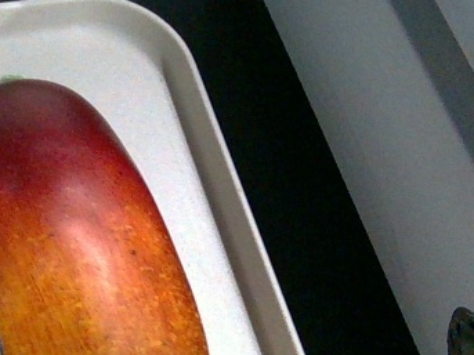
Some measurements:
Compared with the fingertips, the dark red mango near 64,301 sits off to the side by 30 millimetres to the left.
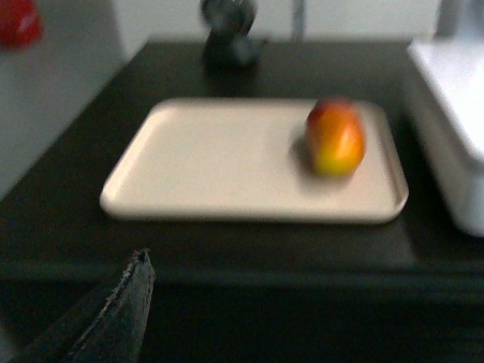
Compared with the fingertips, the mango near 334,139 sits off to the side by 43 millimetres to the right.
